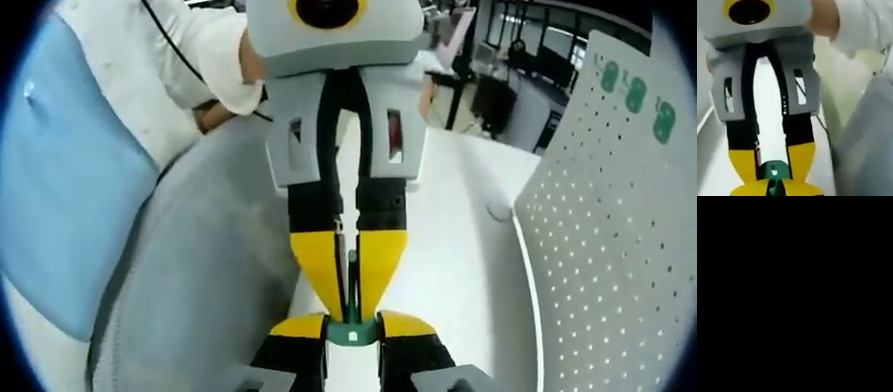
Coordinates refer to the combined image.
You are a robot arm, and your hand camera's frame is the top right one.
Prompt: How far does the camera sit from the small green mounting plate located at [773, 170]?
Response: 11.8 centimetres.

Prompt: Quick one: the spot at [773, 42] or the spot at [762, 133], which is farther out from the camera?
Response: The spot at [762, 133].

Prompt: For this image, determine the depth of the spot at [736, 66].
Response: 11.6 centimetres.

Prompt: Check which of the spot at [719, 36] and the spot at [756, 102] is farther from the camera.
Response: The spot at [756, 102].

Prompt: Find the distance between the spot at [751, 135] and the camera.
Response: 11.5 centimetres.

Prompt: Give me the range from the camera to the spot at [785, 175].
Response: 11.7 centimetres.

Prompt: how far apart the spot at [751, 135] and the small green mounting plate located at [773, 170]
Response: 3.3 centimetres.

